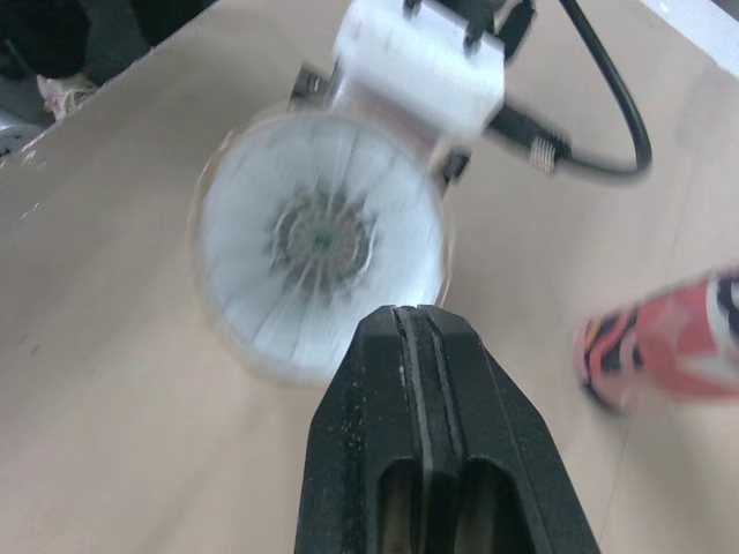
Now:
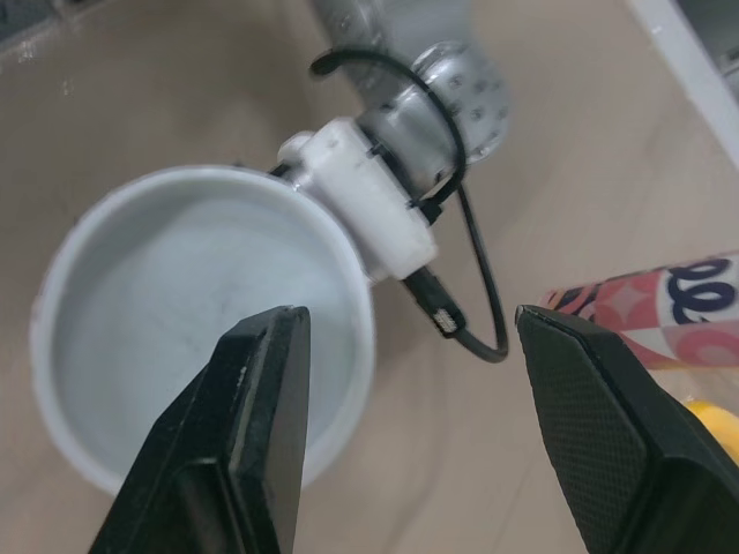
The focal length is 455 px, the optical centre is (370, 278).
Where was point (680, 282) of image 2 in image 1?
[732, 291]
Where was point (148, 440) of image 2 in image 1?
on the gripper
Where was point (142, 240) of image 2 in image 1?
moved
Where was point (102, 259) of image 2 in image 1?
moved
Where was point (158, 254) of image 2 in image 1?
moved
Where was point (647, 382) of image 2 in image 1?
on the gripper
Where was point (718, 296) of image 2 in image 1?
out of view
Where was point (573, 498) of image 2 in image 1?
on the gripper
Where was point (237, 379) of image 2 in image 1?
on the gripper
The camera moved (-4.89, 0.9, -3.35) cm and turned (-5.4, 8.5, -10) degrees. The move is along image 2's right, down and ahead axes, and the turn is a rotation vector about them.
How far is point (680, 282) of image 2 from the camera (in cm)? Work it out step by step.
In image 1: (732, 291)
Lens distortion: small
Without the rotation = (732, 291) rotated by (5.4, -8.5, 10) degrees = (629, 300)
Disparity in x = 629 - 680 = -51 px
Pixels from centre = 629 - 370 = 259 px
Depth = (focal length · move right - pixels from centre · move ahead) / disparity = (455 · (-4.89) - 259 · (-3.35)) / (-51) = (-2224.95 - (-867.65)) / (-51) = -1357.3 / (-51) = 26.6 cm
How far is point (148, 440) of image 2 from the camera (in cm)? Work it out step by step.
In image 1: it moves with the camera, so can't triangulate
Depth by eye ≈ 6.1 cm
